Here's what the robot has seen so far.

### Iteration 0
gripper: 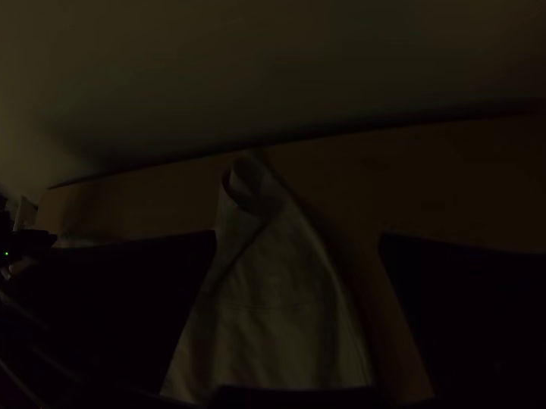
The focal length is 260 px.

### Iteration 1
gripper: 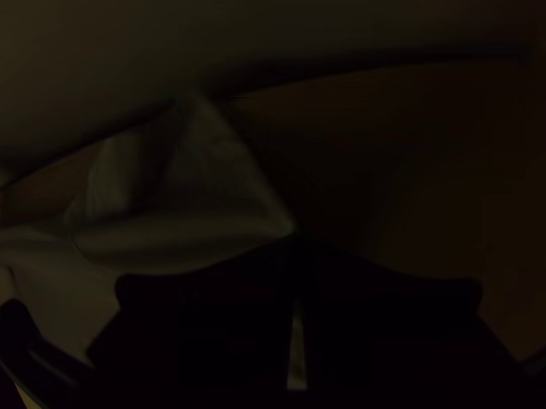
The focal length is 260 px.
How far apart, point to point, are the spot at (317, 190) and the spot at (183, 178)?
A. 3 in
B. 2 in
A
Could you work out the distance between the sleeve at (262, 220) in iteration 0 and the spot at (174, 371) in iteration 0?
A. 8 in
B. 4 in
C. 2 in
A
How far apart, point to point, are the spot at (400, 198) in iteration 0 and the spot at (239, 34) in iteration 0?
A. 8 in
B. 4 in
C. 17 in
A
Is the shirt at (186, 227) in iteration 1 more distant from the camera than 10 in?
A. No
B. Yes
A
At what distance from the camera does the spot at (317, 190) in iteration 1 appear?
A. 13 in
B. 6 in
B
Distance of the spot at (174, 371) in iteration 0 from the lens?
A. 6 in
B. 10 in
B
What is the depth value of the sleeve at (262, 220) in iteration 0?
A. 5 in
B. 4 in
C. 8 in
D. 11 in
D
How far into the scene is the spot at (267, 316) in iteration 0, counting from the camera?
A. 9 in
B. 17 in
A
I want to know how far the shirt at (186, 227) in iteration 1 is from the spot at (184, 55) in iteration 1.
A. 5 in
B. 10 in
A
